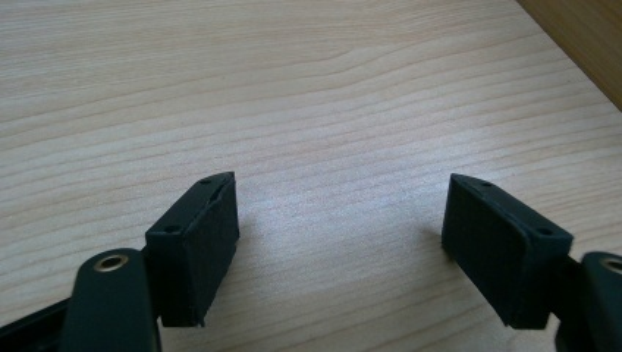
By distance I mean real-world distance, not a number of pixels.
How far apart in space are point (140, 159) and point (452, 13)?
0.17m

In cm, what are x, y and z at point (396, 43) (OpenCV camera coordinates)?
(4.2, -6.5, 15.5)

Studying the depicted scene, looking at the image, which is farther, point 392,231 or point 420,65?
point 420,65

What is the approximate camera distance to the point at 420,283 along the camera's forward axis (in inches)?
3.92

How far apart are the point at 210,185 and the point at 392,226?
62 millimetres

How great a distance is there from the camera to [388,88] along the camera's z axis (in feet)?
0.46

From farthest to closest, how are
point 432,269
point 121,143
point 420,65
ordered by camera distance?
1. point 420,65
2. point 121,143
3. point 432,269

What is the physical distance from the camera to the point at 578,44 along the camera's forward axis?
0.476 feet

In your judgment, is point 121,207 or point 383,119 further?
point 383,119

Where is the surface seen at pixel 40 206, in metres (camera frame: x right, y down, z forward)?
(-0.096, 0.011, 0.112)

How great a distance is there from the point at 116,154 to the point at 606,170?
0.616 ft

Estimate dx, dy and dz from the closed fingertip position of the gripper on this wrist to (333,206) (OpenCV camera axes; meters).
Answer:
(-0.002, 0.003, 0.000)

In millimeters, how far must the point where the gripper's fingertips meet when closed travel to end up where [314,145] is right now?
24

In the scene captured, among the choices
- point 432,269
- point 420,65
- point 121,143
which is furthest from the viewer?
point 420,65

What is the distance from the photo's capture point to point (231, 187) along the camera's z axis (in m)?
0.09

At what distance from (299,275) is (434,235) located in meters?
0.05

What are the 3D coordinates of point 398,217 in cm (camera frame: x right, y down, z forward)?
(3.0, 1.4, 11.1)

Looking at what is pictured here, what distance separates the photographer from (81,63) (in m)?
0.15

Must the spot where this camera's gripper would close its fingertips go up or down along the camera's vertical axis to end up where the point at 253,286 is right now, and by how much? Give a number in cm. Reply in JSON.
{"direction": "down", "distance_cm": 2.7}

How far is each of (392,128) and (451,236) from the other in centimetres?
5.1

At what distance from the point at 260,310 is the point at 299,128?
6.9 centimetres

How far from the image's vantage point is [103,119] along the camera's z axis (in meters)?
0.13

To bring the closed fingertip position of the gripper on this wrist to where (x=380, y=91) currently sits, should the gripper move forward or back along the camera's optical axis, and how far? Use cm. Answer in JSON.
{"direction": "forward", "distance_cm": 2.6}

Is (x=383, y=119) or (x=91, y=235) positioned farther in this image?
(x=383, y=119)

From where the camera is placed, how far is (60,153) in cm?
12.3

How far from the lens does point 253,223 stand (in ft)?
0.36

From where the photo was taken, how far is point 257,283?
0.10 meters
